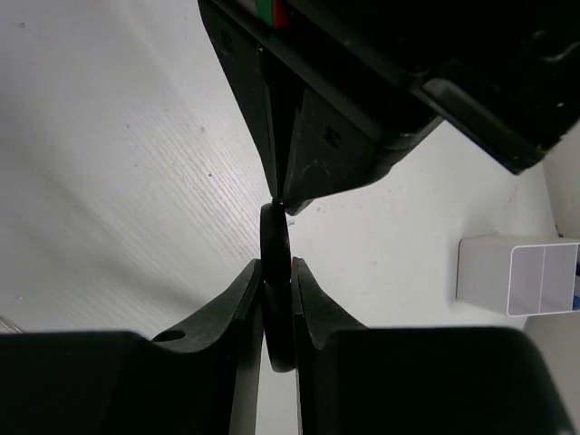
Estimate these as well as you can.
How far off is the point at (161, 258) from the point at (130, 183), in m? 0.056 meters
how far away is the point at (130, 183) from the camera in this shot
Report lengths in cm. 23.3 centimeters
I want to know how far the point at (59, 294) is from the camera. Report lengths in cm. 21.4 centimeters
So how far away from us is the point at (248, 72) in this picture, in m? 0.082 meters
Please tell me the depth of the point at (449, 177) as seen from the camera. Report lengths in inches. 18.7 inches
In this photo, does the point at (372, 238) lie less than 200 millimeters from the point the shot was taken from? nope
